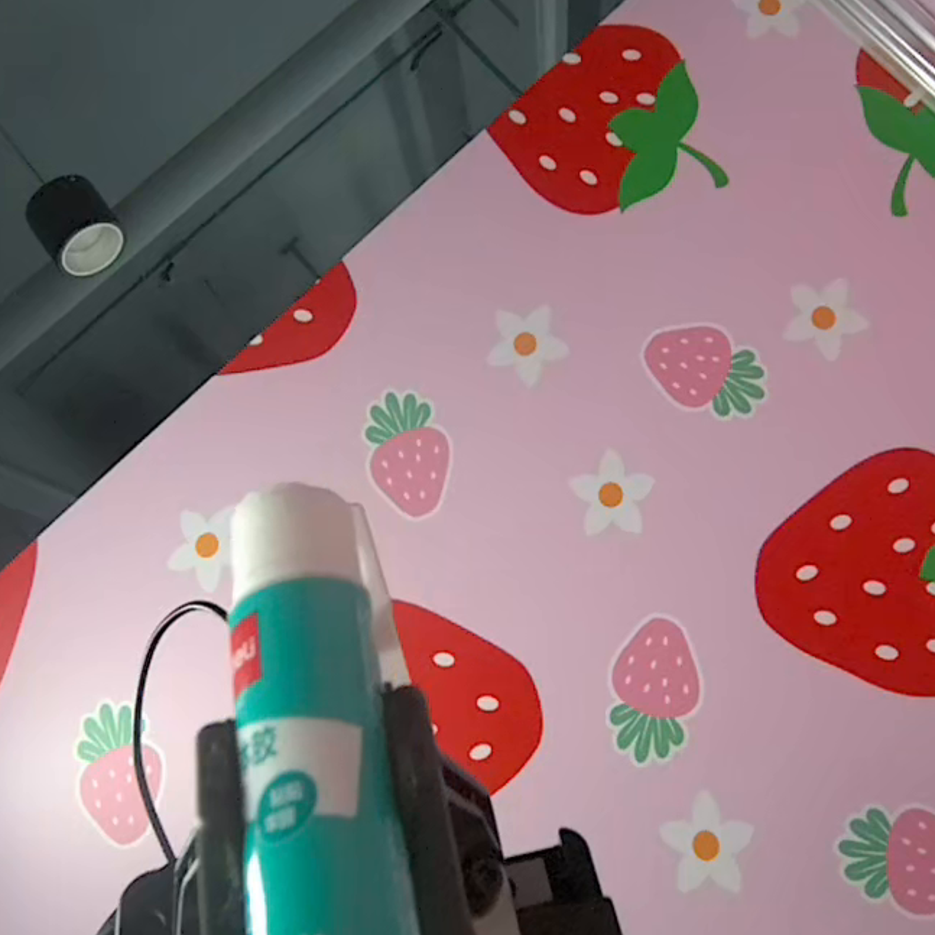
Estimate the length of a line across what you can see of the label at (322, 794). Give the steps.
Actual span ≈ 1.7 cm
Endpoints: (245, 807), (392, 784)
Apparent span = sqrt((392 - 245)^2 + (807 - 784)^2) = 149 px
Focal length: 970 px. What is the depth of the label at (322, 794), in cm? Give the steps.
Depth = focal length * actual span / apparent span = 970 * 1.7 / 149 = 11.1 cm
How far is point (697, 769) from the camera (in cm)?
67.5
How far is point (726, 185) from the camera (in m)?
0.765
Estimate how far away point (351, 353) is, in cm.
75.8
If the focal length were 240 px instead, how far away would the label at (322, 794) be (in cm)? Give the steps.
Depth = focal length * actual span / apparent span = 240 * 1.7 / 149 = 2.7 cm
